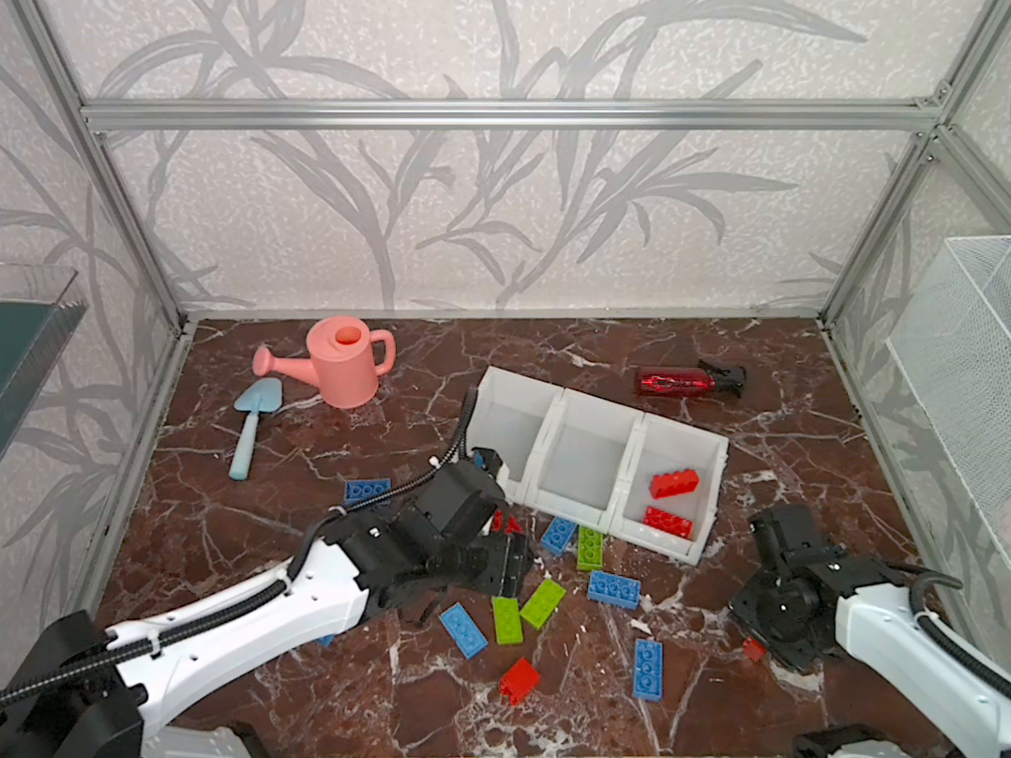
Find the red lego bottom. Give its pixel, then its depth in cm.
(521, 677), 81.6 cm
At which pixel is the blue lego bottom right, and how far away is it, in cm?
(649, 654), 84.0 cm
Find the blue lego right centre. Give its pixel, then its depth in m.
(604, 587), 0.897 m
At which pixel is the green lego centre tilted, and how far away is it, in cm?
(541, 603), 89.3 cm
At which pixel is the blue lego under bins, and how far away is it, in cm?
(560, 534), 94.6 cm
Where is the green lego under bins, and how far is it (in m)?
(589, 541), 0.935 m
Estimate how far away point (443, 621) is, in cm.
87.6
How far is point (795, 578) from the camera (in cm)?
65.8
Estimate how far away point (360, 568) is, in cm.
55.1
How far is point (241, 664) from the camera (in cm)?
48.3
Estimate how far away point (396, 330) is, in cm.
121.6
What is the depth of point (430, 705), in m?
0.824
